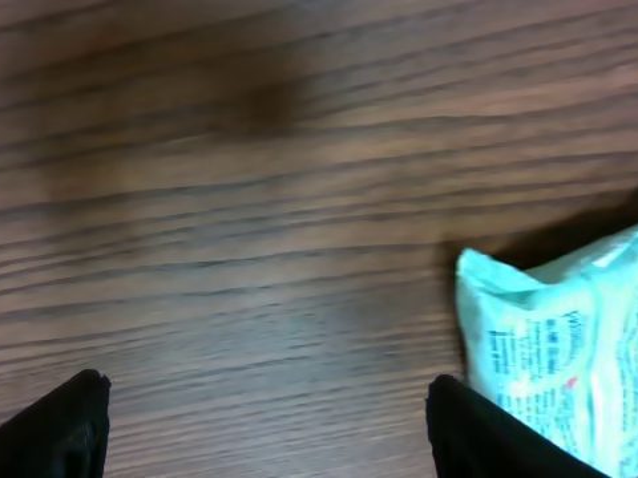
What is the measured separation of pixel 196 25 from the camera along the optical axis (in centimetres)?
9.4

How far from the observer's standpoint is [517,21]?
10.9 centimetres

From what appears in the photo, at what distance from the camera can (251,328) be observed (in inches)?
5.16

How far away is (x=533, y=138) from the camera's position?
0.12 m

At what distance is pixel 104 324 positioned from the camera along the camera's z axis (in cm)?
12.0

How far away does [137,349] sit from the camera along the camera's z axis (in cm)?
12.6

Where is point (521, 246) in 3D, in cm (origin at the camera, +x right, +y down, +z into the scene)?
(6.2, 0.2, 13.9)

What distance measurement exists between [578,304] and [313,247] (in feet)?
0.23

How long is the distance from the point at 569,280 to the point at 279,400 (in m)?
0.09

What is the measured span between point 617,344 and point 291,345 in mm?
94

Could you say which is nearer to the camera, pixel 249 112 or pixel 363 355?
pixel 249 112

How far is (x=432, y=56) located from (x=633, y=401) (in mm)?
125

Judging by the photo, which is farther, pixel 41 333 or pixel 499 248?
pixel 499 248

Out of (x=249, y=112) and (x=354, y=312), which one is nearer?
(x=249, y=112)

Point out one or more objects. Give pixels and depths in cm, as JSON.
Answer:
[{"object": "teal packet", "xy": [589, 347], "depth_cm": 12.6}]

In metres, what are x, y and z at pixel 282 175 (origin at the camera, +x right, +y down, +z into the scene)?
(-0.010, -0.017, 0.113)

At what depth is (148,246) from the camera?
11.3 centimetres

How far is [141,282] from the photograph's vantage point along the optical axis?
11.7cm
